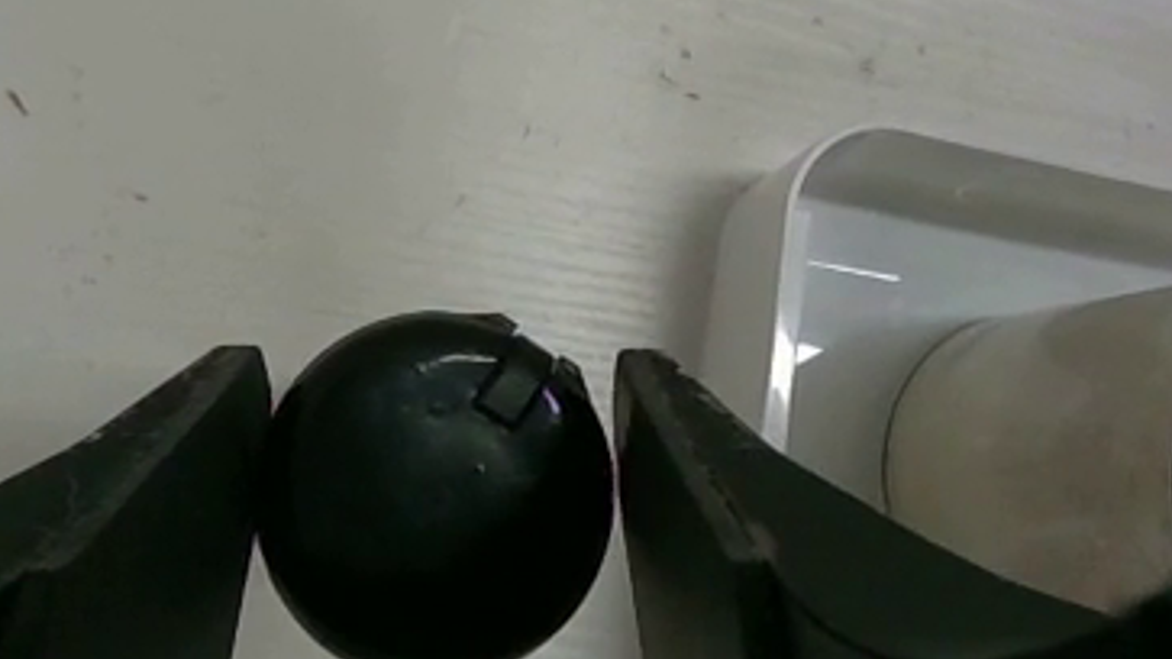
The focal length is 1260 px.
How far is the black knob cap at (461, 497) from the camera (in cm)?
13.8
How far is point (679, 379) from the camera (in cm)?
13.0
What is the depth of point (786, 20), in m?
0.27
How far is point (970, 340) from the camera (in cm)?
23.9
